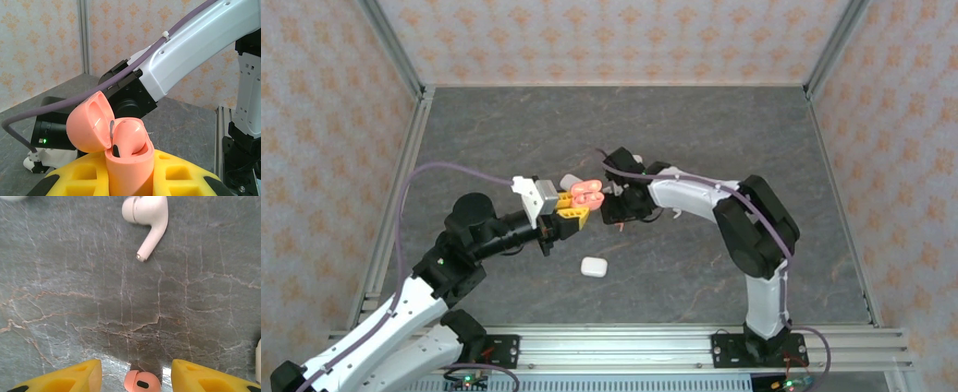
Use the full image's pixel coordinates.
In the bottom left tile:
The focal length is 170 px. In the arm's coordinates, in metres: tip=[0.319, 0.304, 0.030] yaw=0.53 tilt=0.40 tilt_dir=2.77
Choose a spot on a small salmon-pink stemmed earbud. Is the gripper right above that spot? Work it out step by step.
Small salmon-pink stemmed earbud: pixel (143, 386)
Going straight down, the gripper lands at: (141, 356)
Offset right in the image ≈ 0.004 m
Offset up in the image ≈ -0.011 m
Image right, in the arm's axes = (cos(yaw), sin(yaw)) = (cos(0.53), sin(0.53)) = (0.863, 0.506)
Image up, in the arm's axes = (-sin(yaw), cos(yaw)) = (-0.506, 0.863)
Move = offset right × image right + offset up × image up = 0.004 × (0.863, 0.506) + (-0.011) × (-0.506, 0.863) = (0.009, -0.007) m
New position = tip + move = (0.319, 0.304) + (0.009, -0.007) = (0.328, 0.297) m
Distance to move = √(0.009² + (-0.007)²) = 0.011 m
Lined up (within 0.02 m)? 0.011 < 0.02, so yes
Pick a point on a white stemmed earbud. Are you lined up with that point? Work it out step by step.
White stemmed earbud: pixel (147, 216)
Going straight down, the gripper lands at: (141, 356)
Offset right in the image ≈ 0.005 m
Offset up in the image ≈ 0.076 m
Image right, in the arm's axes = (cos(yaw), sin(yaw)) = (cos(0.53), sin(0.53)) = (0.863, 0.506)
Image up, in the arm's axes = (-sin(yaw), cos(yaw)) = (-0.506, 0.863)
Move = offset right × image right + offset up × image up = 0.005 × (0.863, 0.506) + 0.076 × (-0.506, 0.863) = (-0.034, 0.068) m
New position = tip + move = (0.319, 0.304) + (-0.034, 0.068) = (0.285, 0.372) m
Distance to move = √((-0.034)² + 0.068²) = 0.076 m
Lined up (within 0.02 m)? 0.076 ≥ 0.02, so no
